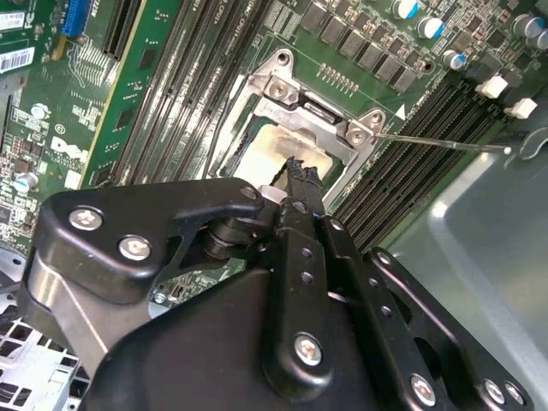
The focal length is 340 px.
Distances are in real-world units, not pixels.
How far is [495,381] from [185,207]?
89 millimetres

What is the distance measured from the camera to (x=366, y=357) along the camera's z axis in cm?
7.5

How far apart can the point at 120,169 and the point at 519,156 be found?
0.206 meters

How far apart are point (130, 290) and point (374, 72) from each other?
143mm

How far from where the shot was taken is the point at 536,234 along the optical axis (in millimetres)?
146

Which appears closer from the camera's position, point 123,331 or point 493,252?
point 123,331

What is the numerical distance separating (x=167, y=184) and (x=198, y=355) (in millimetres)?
51

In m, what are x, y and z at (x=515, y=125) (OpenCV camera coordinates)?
(0.126, -0.041, 0.173)

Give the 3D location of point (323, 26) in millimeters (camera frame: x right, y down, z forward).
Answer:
(22, -78, 149)

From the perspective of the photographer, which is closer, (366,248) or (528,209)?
(528,209)

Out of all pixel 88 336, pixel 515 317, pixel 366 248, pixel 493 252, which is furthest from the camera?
pixel 366 248

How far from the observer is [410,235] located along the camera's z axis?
0.209 m

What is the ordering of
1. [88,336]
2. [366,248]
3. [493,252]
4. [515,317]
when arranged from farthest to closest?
1. [366,248]
2. [493,252]
3. [515,317]
4. [88,336]

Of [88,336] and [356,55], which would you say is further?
[356,55]

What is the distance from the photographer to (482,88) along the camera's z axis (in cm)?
15.0

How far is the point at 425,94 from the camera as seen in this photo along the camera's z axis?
0.168 metres

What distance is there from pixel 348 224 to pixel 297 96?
8.5cm

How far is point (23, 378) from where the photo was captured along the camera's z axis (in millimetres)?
225

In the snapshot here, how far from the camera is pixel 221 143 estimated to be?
0.178 metres

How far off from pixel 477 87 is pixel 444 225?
0.076 m

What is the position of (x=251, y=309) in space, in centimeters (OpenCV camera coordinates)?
(-0.5, 2.3, 7.4)

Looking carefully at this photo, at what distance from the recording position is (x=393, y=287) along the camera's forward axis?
0.109 m

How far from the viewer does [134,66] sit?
0.135 meters
